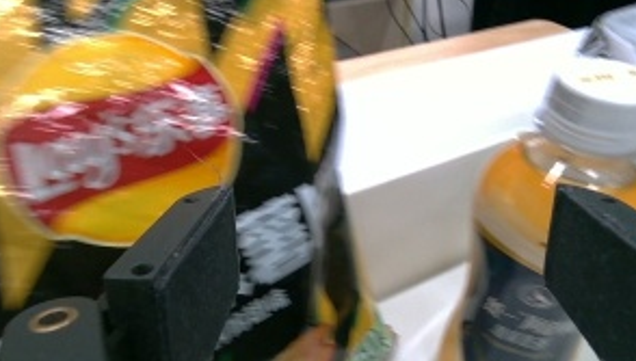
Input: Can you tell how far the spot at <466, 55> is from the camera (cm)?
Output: 55.9cm
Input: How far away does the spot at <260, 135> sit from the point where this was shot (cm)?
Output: 14.3cm
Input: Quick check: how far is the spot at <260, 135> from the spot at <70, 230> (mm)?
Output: 56mm
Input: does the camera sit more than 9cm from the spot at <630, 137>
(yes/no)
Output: yes
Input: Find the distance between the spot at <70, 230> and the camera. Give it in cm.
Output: 11.8cm
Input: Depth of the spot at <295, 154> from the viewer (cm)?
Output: 14.9cm
